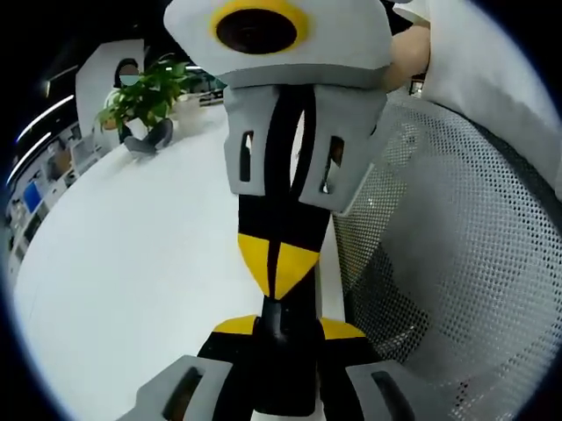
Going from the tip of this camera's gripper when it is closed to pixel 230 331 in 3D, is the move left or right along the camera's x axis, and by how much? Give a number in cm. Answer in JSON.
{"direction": "left", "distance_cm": 2.7}

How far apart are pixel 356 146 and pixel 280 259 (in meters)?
0.071

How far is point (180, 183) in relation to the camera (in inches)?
10.45

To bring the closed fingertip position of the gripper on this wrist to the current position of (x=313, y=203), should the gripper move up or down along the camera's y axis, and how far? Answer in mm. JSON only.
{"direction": "up", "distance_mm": 62}

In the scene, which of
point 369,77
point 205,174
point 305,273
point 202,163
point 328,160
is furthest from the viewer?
point 202,163

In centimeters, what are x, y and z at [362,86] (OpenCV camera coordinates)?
(3.0, -6.0, 5.8)

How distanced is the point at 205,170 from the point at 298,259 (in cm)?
27.5

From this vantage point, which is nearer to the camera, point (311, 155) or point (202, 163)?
point (311, 155)

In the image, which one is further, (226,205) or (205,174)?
(205,174)

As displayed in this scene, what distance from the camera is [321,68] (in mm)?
53

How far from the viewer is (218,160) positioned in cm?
32.3

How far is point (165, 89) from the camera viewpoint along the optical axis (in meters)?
0.348

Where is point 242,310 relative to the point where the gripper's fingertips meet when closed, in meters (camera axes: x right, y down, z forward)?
(-0.034, 0.014, 0.005)

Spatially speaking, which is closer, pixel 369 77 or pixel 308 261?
pixel 369 77

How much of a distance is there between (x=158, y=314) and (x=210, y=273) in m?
0.065

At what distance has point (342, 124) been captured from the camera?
0.071 metres

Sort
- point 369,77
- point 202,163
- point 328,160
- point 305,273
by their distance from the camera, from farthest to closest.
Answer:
point 202,163, point 305,273, point 328,160, point 369,77

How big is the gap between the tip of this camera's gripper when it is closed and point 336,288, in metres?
0.044

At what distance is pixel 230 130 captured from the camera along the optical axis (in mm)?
87

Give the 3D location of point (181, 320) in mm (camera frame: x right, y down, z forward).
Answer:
(-88, 76, 117)

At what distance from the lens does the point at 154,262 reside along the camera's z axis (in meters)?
0.155

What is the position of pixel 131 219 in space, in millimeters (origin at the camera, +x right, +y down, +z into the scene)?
(-239, -10, 202)

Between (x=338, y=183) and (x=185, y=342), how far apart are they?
0.493ft

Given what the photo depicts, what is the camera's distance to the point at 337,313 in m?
0.126

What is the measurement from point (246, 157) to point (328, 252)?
0.114 metres

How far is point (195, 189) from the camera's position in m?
0.250

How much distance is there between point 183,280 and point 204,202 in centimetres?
11.7
